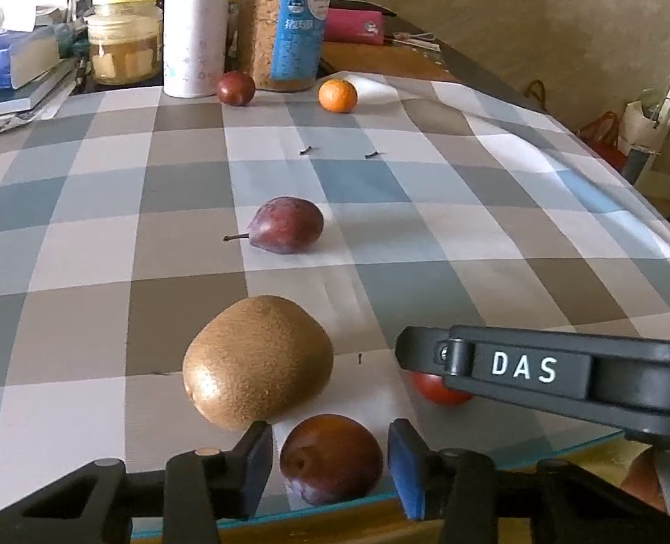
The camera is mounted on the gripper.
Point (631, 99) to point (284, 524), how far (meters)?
2.595
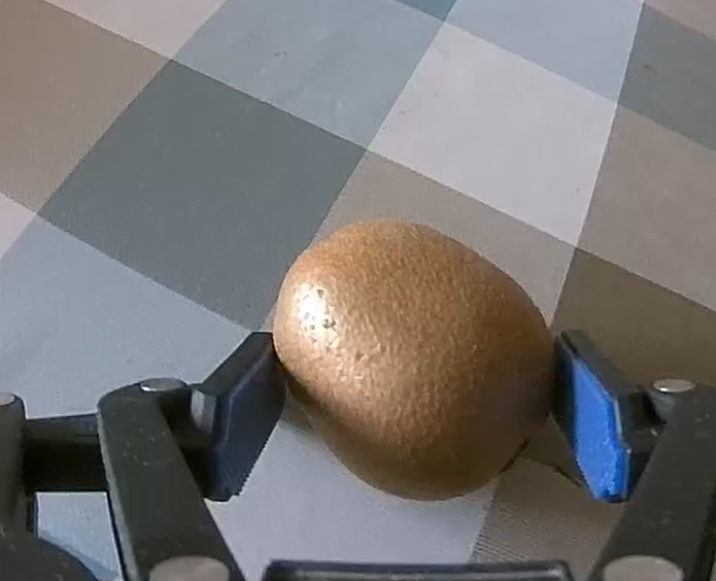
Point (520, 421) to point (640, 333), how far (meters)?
0.081
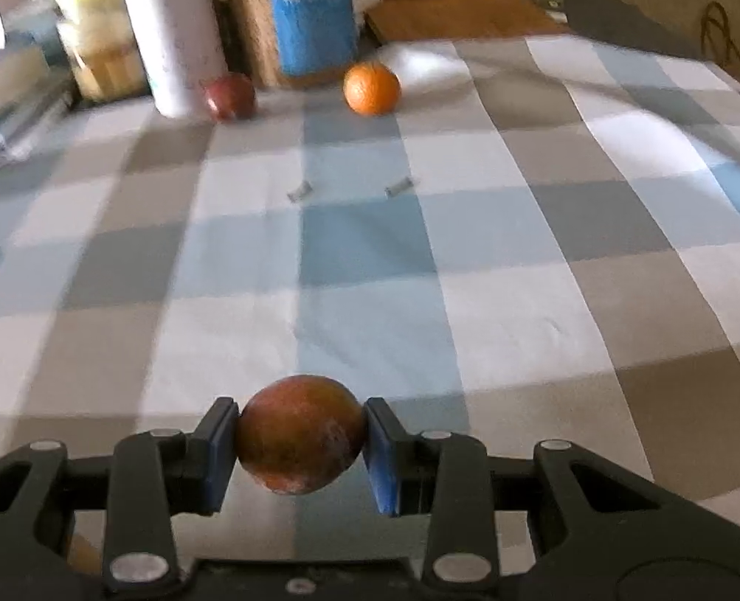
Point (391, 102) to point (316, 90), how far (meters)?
0.077
